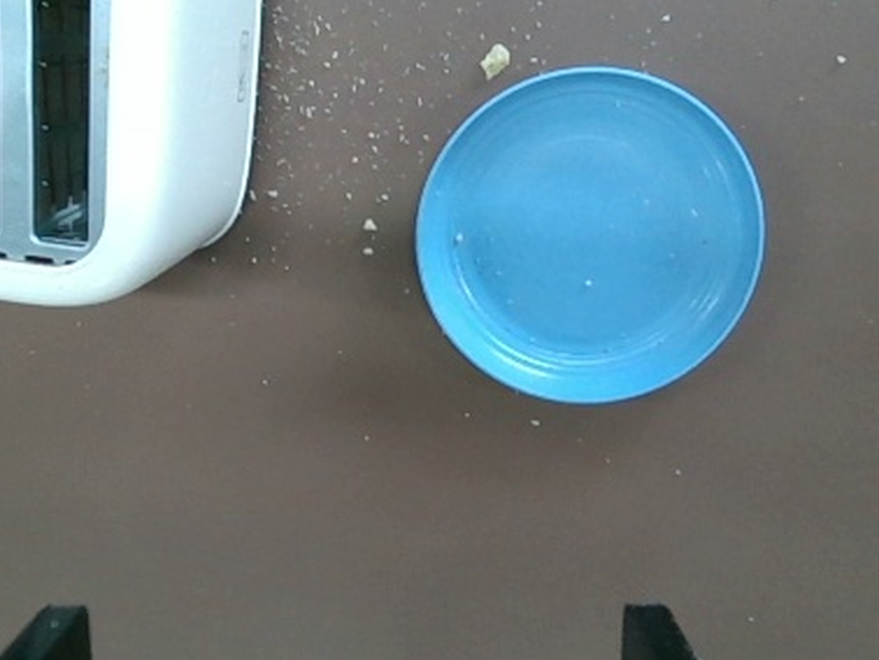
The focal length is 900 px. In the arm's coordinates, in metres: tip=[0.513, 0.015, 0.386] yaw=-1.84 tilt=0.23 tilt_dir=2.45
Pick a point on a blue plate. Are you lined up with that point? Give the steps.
Blue plate: pixel (591, 221)
Going straight down, the gripper lands at: (461, 194)
Gap right in the image ≈ 0.076 m
Gap up in the image ≈ -0.017 m
Image right, in the arm's axes = (cos(yaw), sin(yaw)) = (cos(-1.84), sin(-1.84)) = (-0.266, -0.964)
Image up, in the arm's axes = (-sin(yaw), cos(yaw)) = (0.964, -0.266)
Move = gap right × image right + gap up × image up = 0.076 × (-0.266, -0.964) + (-0.017) × (0.964, -0.266) = (-0.037, -0.069) m
Target = tip + move = (0.513, 0.015) + (-0.037, -0.069) = (0.476, -0.054) m
Length of the move = √((-0.037)² + (-0.069)²) = 0.078 m
Lined up (within 0.02 m)? 0.078 ≥ 0.02, so no
